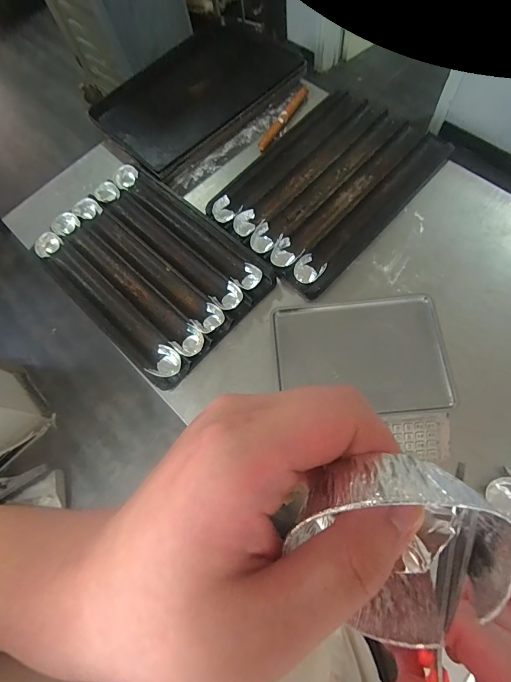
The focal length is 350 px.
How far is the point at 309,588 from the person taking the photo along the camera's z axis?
105 millimetres

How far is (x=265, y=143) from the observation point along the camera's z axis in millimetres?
1052

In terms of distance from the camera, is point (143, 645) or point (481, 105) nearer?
point (143, 645)

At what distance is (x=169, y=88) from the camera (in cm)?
109.9

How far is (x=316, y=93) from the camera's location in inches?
43.91

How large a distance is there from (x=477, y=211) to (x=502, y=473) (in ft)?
2.112

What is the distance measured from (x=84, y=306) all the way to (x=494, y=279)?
41.52 inches

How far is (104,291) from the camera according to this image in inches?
37.07

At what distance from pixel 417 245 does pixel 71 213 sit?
0.970m

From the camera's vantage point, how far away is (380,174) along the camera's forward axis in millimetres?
965

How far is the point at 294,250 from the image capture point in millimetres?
900

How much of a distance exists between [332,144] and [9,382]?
169.5 cm

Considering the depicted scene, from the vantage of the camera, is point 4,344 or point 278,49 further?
point 4,344

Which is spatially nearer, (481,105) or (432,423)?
(432,423)

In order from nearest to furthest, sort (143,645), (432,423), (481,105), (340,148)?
(143,645) < (432,423) < (340,148) < (481,105)

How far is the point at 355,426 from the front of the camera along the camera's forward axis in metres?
0.116

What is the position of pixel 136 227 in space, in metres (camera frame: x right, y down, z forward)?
(-0.344, -0.330, 1.010)

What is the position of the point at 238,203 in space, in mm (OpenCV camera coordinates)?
(-48, -387, 976)

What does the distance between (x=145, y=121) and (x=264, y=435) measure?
4.142 feet

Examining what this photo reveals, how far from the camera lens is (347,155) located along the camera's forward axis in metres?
0.989

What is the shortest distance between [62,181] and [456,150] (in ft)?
6.158

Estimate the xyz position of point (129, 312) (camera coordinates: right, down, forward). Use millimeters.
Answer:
(-325, -73, 898)

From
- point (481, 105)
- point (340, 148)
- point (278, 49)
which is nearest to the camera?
point (340, 148)
